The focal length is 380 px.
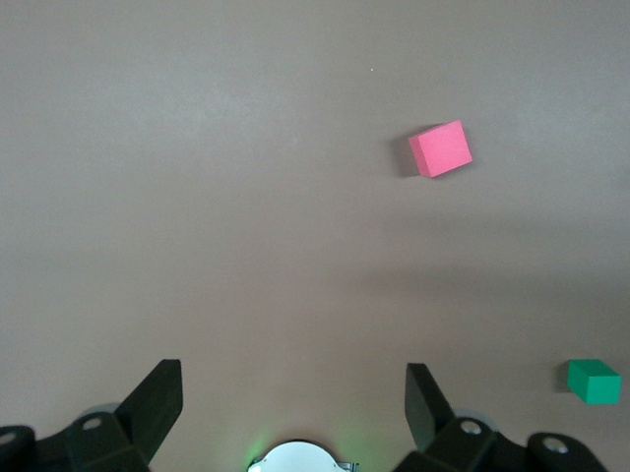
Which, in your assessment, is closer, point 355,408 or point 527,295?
point 527,295

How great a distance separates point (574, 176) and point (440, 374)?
383mm

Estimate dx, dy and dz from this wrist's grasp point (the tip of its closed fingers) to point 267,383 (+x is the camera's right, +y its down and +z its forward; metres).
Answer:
(-0.079, 0.189, 0.506)

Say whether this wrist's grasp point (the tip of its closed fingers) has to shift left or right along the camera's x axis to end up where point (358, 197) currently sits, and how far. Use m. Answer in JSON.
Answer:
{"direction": "right", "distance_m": 0.074}

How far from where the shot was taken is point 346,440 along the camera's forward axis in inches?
27.18

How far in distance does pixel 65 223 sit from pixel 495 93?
70.0 cm

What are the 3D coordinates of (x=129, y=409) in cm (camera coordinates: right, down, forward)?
(-5.7, 5.1, 11.5)

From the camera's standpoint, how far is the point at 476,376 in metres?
0.66

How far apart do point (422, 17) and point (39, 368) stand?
2.809ft

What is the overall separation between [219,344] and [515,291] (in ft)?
1.65

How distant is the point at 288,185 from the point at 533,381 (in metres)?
0.53

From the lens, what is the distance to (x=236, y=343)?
25.78 inches

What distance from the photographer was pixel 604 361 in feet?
2.10

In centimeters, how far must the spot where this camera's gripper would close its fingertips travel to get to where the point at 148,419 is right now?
6.2

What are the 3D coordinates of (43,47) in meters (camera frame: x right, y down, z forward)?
(-0.404, -0.284, 0.558)

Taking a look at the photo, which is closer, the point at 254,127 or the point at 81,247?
the point at 254,127

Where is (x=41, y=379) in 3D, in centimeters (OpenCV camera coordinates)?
(-49.7, 25.0, 68.1)

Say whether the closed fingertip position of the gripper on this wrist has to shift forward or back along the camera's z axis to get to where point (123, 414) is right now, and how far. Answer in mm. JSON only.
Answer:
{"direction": "back", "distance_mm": 49}

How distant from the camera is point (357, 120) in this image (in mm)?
568

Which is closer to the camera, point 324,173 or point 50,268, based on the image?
point 324,173

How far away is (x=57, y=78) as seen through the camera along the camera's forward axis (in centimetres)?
56.7

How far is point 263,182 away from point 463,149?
29.4 centimetres

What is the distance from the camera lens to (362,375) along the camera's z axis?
0.66m

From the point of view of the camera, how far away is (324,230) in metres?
0.61

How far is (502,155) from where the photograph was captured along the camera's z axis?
0.57m
